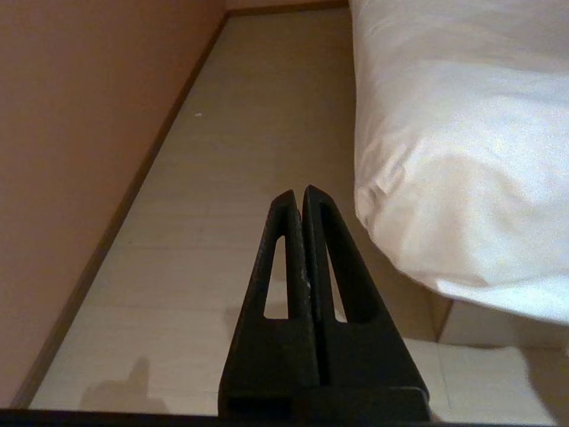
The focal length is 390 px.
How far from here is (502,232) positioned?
19.23 inches

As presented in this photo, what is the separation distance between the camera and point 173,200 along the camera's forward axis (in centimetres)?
118.5

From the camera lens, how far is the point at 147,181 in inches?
49.70

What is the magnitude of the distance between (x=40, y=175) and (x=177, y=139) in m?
0.62

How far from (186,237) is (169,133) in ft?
1.78

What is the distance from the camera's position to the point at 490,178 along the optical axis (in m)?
0.45

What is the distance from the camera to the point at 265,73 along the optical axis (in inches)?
65.56

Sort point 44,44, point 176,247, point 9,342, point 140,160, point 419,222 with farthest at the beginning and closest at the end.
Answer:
point 140,160 → point 176,247 → point 44,44 → point 9,342 → point 419,222

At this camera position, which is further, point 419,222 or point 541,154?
point 419,222

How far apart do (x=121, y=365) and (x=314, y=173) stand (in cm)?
74.5

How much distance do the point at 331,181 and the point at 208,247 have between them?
0.41m

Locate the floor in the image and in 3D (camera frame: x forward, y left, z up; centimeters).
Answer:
[242,148], at (132.7, 14.6, 22.3)

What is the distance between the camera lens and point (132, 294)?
3.163 feet

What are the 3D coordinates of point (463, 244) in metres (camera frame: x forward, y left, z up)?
(0.502, -0.227, -0.040)

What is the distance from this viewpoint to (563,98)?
17.59 inches

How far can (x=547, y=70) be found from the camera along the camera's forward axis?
47.5 centimetres

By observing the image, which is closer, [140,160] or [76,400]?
[76,400]

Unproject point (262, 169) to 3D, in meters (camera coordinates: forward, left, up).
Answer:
(1.239, 0.074, 0.139)
